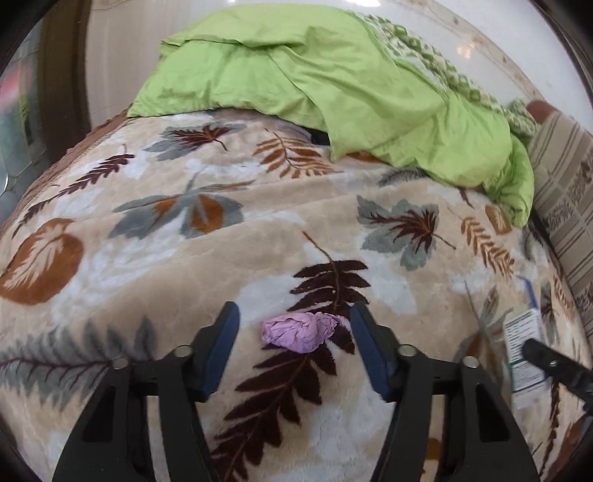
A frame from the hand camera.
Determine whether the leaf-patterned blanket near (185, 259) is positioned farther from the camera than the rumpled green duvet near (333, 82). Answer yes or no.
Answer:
no
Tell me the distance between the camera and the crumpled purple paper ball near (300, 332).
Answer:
around 12.7cm
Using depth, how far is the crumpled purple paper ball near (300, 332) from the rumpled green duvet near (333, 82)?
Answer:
around 36.5cm
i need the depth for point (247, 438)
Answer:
around 8.9cm
